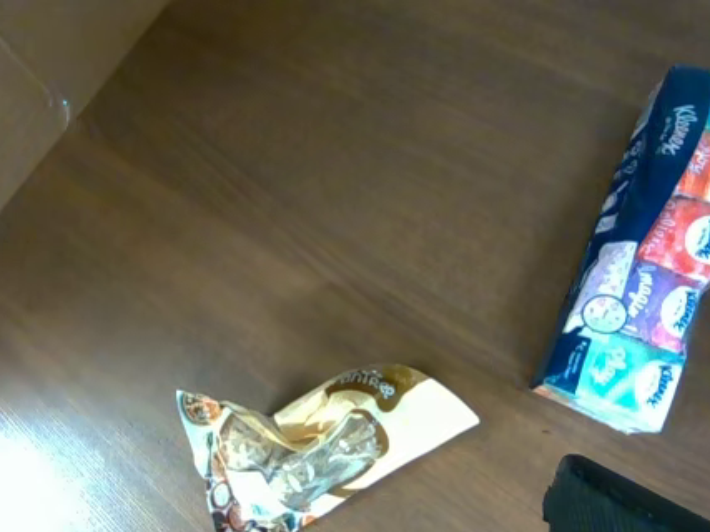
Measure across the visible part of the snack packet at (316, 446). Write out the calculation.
Actual size ~ 19.9 cm
Edge pixels: (204, 480), (462, 402)
Size in pixels = sqrt((462 - 204)**2 + (480 - 402)**2) = 270 px
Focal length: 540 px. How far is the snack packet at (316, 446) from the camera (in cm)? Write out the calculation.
Distance from the camera = focal length * actual size / size in pixels = 540 * 19.9 / 270 = 39.8 cm
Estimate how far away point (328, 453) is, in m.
0.39
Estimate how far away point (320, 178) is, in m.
0.50
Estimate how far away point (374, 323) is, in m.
0.45
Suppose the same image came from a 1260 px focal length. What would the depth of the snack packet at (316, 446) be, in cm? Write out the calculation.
Distance from the camera = focal length * actual size / size in pixels = 1260 * 19.9 / 270 = 92.9 cm
